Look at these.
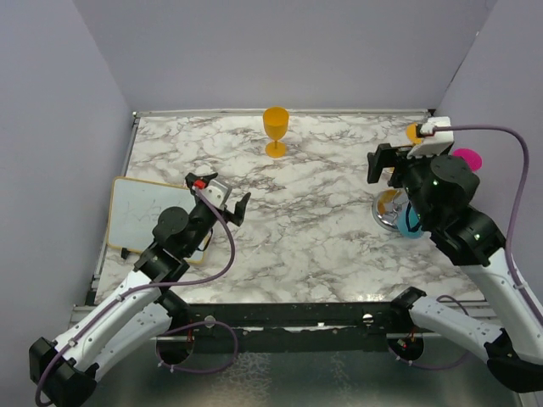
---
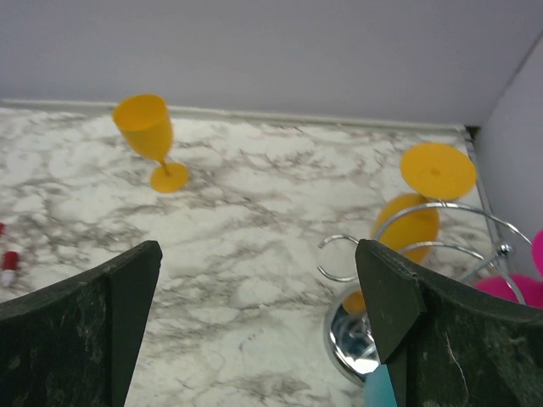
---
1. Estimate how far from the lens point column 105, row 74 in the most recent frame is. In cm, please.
70.9
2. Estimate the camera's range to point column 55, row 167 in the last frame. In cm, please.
66.8
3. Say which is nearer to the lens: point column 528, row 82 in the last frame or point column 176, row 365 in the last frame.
point column 176, row 365 in the last frame
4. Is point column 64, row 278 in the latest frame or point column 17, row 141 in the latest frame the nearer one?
point column 64, row 278 in the latest frame
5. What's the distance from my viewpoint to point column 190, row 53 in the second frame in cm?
64.6
